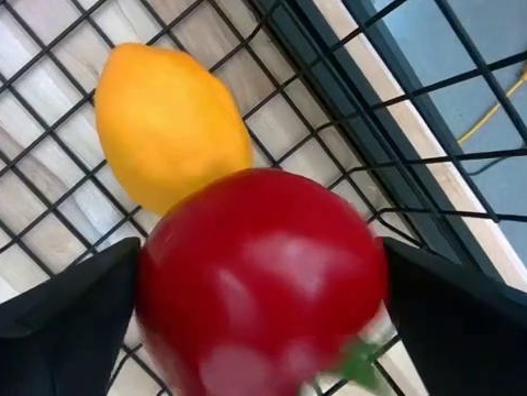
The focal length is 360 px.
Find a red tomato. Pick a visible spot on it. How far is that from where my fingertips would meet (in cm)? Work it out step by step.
Where the fingertips would meet: at (265, 256), depth: about 10.9 cm
Red tomato: at (264, 271), depth: about 7.6 cm
Forward = object depth - fingertip depth = 7.6 - 10.9 = -3.3 cm
Right of the fingertips: about -0.4 cm
Down from the fingertips: about -0.2 cm
Straight-line distance = sqrt(forward^2 + right^2 + down^2) = sqrt((-3.3)^2 + (-0.4)^2 + (-0.2)^2) = 3.3 cm
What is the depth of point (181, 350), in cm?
8.1
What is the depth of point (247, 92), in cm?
18.1
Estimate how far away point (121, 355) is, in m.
0.196
